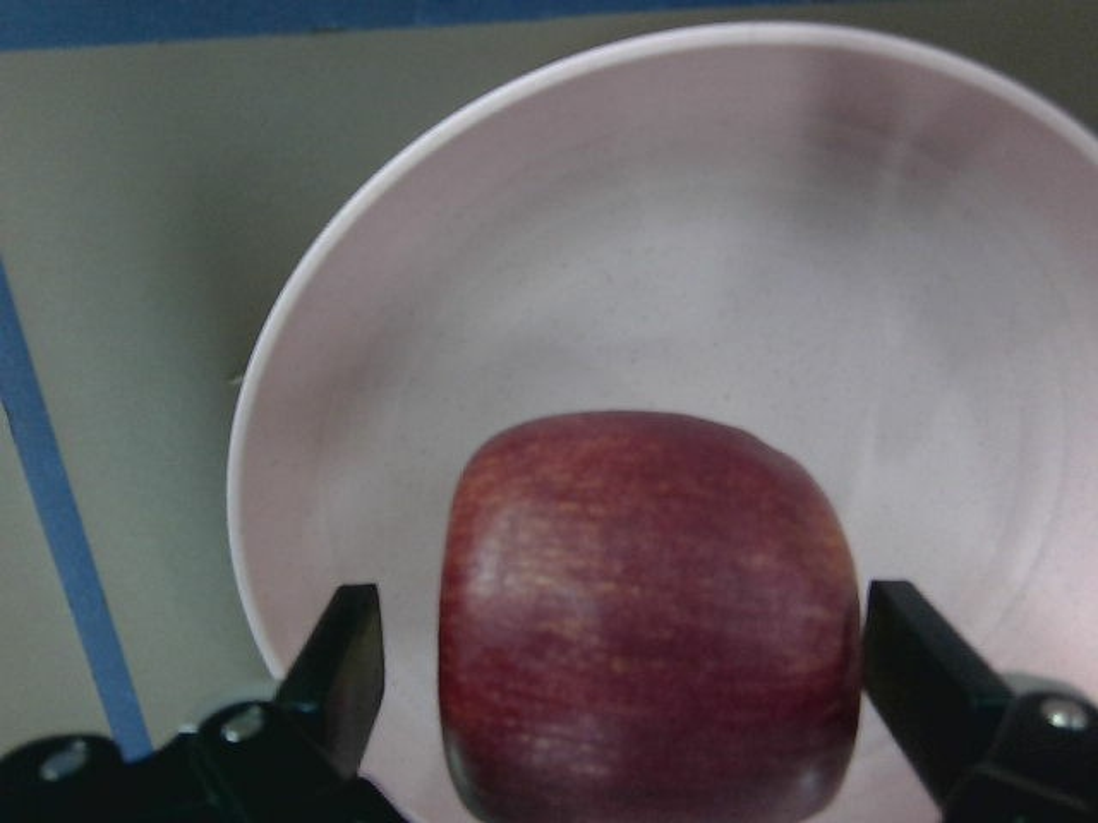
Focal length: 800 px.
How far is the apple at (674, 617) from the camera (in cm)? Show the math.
Physical span ≈ 6.3 cm
Opposite edges: (440, 617), (858, 617)
Apparent span = 858 - 440 = 418 px
Distance from the camera = focal length × physical span / apparent span = 800 × 6.3 / 418 = 12.1 cm
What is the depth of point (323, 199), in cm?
16.1
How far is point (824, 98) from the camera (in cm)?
13.5
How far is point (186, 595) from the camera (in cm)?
19.8
